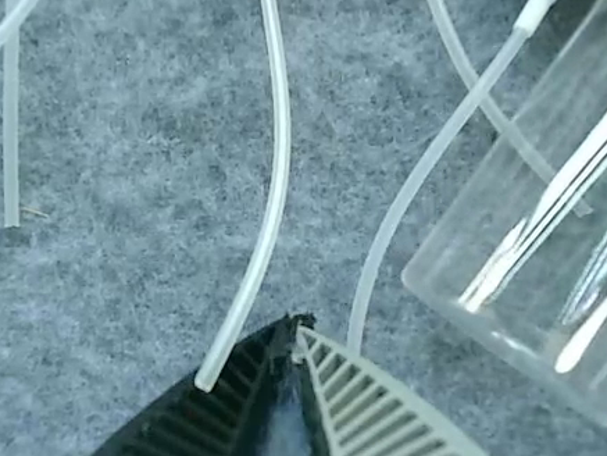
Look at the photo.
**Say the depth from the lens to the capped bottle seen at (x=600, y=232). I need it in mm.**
approx. 124 mm

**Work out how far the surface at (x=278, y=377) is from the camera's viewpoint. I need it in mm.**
approx. 120 mm

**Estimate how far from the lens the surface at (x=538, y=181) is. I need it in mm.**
approx. 129 mm

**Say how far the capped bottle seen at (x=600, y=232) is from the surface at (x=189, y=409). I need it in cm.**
approx. 8.5 cm

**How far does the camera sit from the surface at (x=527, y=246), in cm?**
approx. 12.8 cm

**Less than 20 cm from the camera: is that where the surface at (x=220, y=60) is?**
yes

